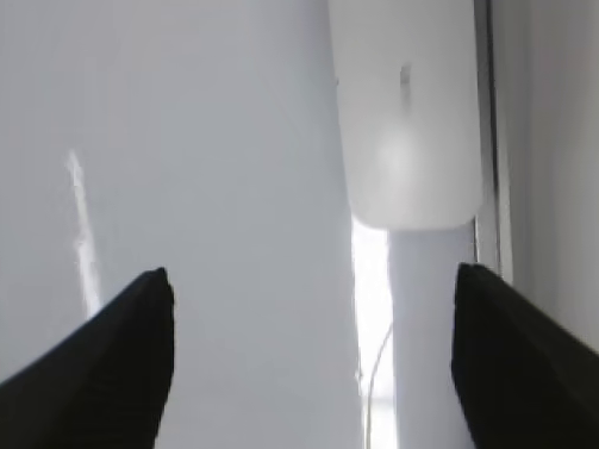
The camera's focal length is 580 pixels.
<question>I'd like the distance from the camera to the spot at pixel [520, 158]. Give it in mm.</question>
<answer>288 mm</answer>
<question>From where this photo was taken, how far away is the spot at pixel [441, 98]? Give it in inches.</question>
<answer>10.3 in</answer>
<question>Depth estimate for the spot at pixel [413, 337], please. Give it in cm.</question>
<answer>32.0 cm</answer>
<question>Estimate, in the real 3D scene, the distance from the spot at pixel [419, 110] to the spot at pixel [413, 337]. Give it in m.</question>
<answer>0.126 m</answer>
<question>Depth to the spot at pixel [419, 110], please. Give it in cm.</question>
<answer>26.5 cm</answer>
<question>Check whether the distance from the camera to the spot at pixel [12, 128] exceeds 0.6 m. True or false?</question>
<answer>false</answer>
